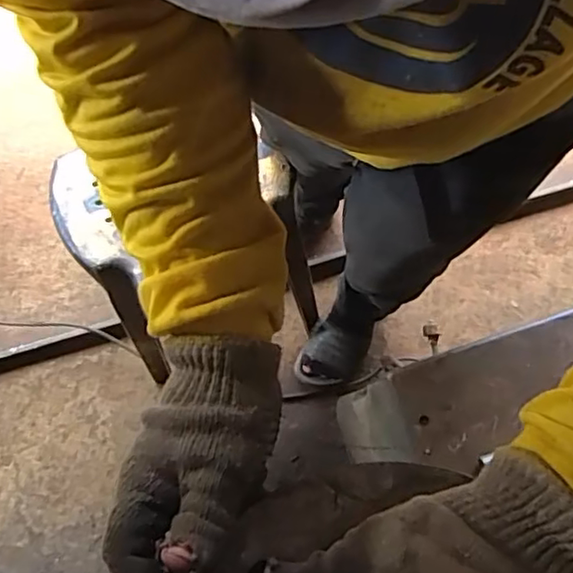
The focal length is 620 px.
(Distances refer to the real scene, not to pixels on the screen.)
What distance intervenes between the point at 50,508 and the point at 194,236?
3.190 ft

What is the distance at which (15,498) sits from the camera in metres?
1.10

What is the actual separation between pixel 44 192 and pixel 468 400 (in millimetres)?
1030

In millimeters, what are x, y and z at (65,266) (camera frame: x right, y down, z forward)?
(-447, -40, 1245)

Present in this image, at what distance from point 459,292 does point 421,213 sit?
72.5cm

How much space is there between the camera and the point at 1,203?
1.30 meters

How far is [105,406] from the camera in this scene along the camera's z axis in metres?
1.15

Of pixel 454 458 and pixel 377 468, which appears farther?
pixel 454 458

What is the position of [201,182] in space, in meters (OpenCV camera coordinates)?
(-0.044, -0.053, 0.321)

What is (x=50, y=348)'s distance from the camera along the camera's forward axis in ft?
3.80

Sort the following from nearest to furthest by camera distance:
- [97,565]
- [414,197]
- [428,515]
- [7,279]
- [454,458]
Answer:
[428,515], [414,197], [454,458], [97,565], [7,279]

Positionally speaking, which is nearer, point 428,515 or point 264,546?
point 428,515

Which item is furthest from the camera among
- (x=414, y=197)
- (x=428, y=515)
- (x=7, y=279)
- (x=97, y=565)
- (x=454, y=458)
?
(x=7, y=279)

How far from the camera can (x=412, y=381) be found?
2.117 feet

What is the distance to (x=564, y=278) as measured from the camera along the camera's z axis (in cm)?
123.9

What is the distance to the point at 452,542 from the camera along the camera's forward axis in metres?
0.25

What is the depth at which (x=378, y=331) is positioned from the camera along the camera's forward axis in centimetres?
119.7

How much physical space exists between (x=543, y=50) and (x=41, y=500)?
1128 millimetres

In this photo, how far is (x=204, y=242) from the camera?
32.2 cm

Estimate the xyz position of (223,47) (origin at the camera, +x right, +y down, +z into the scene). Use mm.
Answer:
(-33, -126, 330)

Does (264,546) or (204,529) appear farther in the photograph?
(264,546)

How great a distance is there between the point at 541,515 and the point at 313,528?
0.362ft

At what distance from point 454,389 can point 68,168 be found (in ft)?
1.87
